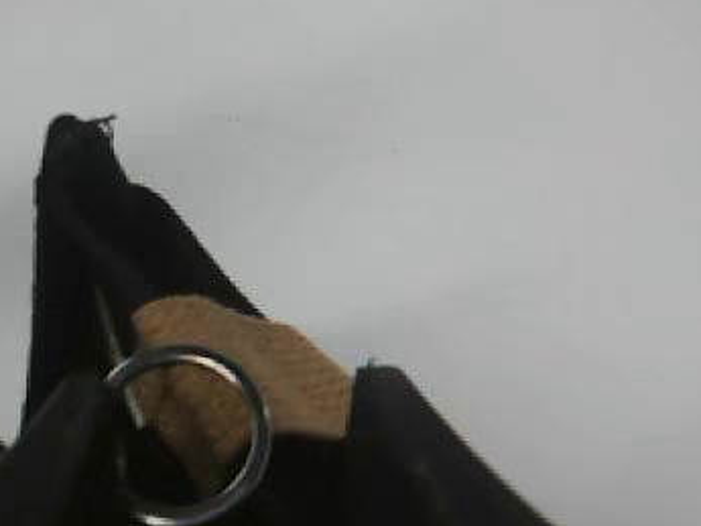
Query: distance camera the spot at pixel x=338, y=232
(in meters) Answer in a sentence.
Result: That's 0.358 metres.
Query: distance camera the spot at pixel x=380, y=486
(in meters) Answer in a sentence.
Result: That's 0.102 metres.
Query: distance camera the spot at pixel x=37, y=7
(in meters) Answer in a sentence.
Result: That's 0.400 metres.
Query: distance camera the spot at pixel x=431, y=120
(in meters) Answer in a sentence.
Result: That's 0.383 metres.
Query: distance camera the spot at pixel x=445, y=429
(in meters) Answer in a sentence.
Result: That's 0.104 metres.
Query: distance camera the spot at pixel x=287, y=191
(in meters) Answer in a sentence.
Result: That's 0.365 metres.
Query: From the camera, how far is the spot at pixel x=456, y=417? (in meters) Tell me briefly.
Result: 0.327 metres, roughly.
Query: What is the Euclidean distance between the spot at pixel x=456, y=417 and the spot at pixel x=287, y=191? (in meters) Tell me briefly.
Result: Close to 0.102 metres.
